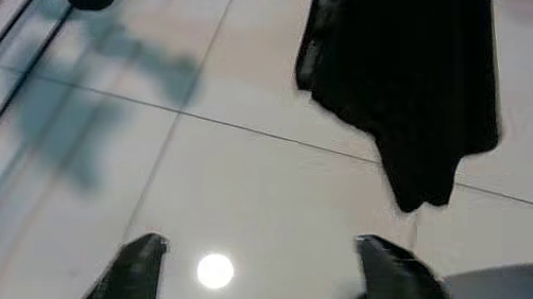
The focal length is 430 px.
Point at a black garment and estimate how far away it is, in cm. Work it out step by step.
Location: (390, 83)
Edge pixels: (296, 67), (493, 76)
Size in pixels = √((493 − 296)² + (76 − 67)²) = 197 px
Actual size ≈ 9.7 cm
Depth = focal length × actual size ÷ size in pixels = 430 × 9.7 ÷ 197 = 21.2 cm
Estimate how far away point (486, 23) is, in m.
0.199
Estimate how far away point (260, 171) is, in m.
0.936
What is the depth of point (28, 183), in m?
0.962
